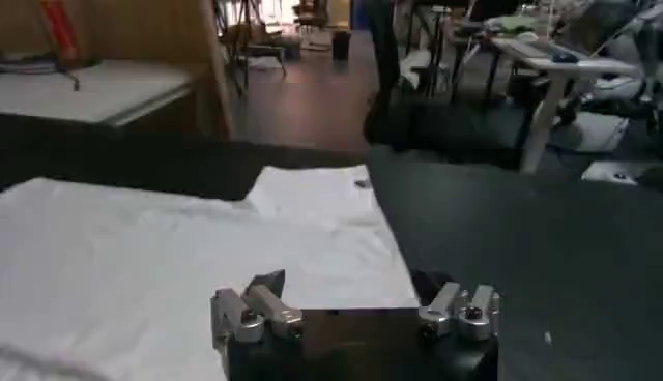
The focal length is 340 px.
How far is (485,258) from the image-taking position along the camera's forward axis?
1.396 feet

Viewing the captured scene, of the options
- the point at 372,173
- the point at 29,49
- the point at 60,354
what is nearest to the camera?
the point at 60,354

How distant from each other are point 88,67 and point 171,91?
1.424 ft

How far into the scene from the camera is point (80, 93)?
99.1 centimetres

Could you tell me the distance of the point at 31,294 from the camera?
14.00 inches

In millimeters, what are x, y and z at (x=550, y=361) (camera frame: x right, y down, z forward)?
(197, 151, 311)

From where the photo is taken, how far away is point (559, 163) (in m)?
2.298

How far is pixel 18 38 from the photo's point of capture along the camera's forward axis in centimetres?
152.9

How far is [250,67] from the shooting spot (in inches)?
180.65

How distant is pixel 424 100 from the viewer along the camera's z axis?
1414 mm

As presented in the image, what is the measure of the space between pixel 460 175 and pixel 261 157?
359 millimetres

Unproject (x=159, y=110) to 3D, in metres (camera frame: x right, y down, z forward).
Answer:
(-0.557, -0.274, 1.077)

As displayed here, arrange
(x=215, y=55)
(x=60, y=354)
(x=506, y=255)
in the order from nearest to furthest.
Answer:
(x=60, y=354) < (x=506, y=255) < (x=215, y=55)

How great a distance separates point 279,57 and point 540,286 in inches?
196.00

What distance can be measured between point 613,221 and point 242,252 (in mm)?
525

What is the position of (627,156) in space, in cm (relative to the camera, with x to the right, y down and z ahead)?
(204.2, -28.2, 237.3)

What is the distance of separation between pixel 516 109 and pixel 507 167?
132.6 centimetres

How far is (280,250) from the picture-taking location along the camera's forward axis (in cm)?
43.1

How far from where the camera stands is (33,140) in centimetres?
69.8

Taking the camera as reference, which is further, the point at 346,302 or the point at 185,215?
the point at 185,215

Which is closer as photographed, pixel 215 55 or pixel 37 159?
pixel 37 159

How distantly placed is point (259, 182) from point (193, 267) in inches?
7.79

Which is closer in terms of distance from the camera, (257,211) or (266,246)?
(266,246)
